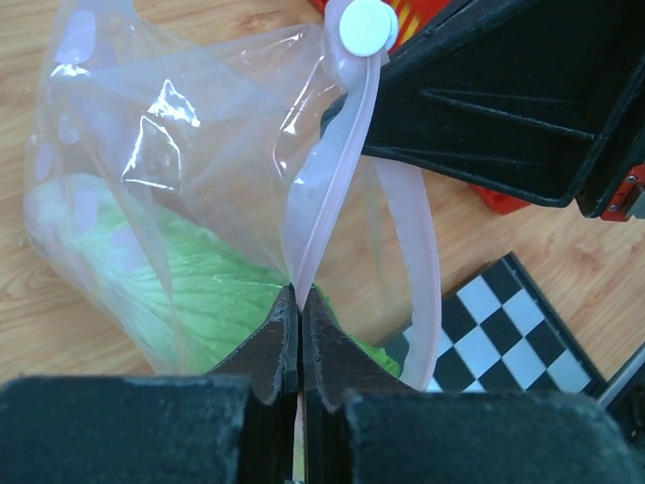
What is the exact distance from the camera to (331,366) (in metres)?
0.09

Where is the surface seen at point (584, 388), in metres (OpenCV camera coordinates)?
(0.250, 0.141, 0.422)

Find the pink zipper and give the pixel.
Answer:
(324,202)

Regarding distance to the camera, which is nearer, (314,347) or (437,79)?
(314,347)

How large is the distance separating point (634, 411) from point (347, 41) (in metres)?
0.52

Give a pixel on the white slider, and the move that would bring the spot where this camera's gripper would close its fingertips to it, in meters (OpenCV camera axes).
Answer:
(367,25), offset (0.021, -0.082, -0.021)

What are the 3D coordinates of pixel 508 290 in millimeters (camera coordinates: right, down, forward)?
(183, 48, 436)

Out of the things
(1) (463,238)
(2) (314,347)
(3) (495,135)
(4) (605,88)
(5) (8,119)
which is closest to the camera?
(2) (314,347)

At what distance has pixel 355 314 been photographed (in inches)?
16.37

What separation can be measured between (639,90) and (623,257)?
53.9 cm

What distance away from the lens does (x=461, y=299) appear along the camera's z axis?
0.41 m

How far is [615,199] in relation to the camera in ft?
0.40

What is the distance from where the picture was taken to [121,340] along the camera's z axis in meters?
0.35

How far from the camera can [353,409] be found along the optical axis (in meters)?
0.04

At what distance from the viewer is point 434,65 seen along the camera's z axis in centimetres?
12.4

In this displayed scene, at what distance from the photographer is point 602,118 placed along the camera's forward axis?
0.381 feet

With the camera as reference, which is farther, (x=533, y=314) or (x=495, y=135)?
(x=533, y=314)

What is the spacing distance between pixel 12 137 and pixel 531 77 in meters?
0.42

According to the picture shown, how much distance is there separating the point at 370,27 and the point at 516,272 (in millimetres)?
379
